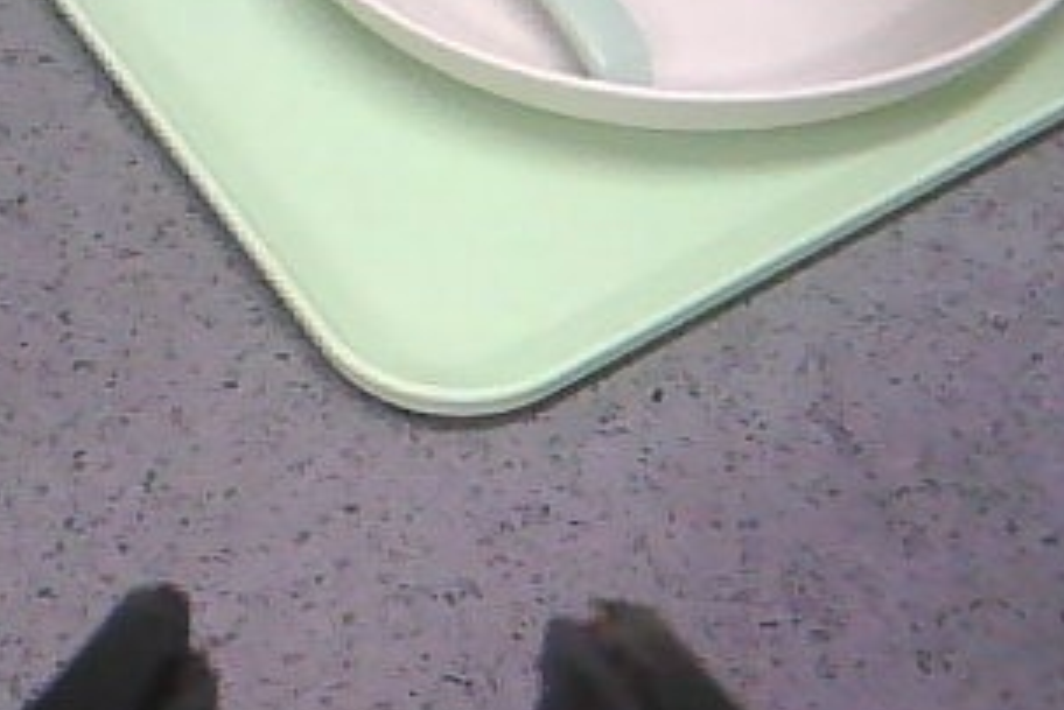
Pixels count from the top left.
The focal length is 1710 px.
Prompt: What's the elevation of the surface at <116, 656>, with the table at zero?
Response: Its height is 19.4 cm.

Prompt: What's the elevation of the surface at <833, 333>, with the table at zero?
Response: Its height is 0.0 cm.

